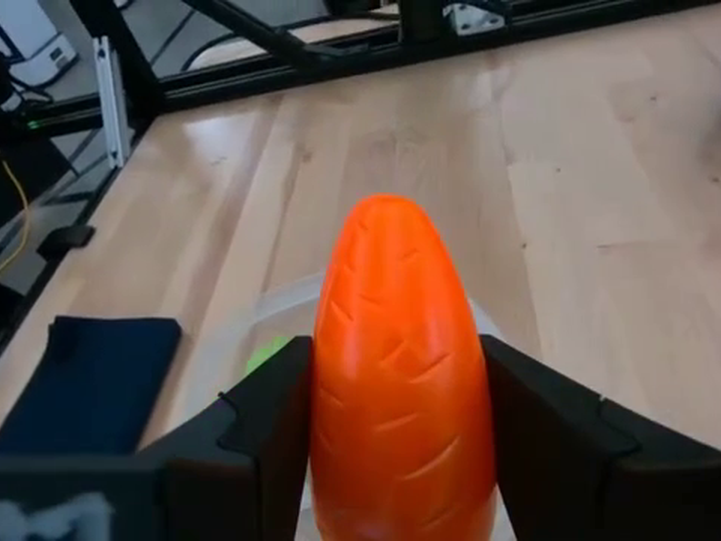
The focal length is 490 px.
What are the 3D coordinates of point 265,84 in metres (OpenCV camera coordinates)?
(-0.117, -0.227, 0.590)

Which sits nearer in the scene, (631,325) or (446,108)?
(631,325)

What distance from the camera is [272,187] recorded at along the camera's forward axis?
458 mm

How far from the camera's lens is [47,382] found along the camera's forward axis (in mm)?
343

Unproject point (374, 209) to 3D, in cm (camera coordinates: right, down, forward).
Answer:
(0.3, -1.3, 10.3)

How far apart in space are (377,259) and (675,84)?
44.1 cm

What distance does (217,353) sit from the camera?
337mm

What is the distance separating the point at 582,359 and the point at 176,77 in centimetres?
60.3

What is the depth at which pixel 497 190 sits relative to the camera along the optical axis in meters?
0.38

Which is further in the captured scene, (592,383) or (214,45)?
(214,45)

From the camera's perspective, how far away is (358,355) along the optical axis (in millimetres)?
87

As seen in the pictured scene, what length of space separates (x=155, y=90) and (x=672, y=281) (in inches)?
23.73

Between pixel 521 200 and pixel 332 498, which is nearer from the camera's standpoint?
pixel 332 498

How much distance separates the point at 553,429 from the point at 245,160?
477mm

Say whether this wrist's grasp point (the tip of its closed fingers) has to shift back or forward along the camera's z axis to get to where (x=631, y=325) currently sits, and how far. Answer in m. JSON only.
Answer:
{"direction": "forward", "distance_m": 0.171}

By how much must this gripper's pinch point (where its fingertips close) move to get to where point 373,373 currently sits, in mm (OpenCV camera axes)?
(-5, -1, -24)

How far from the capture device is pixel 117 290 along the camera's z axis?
410 mm

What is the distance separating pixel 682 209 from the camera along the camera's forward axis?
326mm

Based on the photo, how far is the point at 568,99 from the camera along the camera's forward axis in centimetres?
43.7

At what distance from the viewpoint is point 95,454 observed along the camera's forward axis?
29.1 centimetres

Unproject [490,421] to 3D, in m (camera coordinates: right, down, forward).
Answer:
(0.024, 0.028, 0.091)

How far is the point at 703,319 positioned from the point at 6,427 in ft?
1.47

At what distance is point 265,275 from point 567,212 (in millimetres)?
228

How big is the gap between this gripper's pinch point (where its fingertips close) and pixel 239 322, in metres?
0.26

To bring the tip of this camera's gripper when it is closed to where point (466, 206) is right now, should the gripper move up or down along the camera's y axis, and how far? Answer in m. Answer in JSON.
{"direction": "up", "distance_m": 0.068}

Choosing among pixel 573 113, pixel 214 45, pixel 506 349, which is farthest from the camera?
pixel 214 45

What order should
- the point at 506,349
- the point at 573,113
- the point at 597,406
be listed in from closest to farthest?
the point at 597,406
the point at 506,349
the point at 573,113
